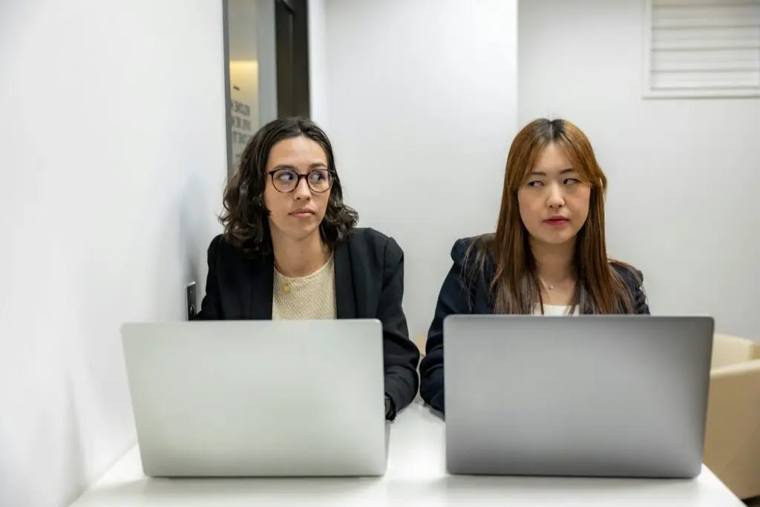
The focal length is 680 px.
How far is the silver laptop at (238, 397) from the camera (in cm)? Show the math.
Opposite edges: (131, 399), (383, 397)
True size ≈ 36.6 cm
Apparent size = √((383 - 131)² + (399 - 397)²) = 252 px
Depth = focal length · true size / apparent size = 680 · 36.6 / 252 = 98.8 cm
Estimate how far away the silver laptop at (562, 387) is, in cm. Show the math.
Opposite edges: (444, 395), (709, 395)
True size ≈ 38.0 cm
Apparent size = 709 - 444 = 265 px
Depth = focal length · true size / apparent size = 680 · 38.0 / 265 = 97.5 cm
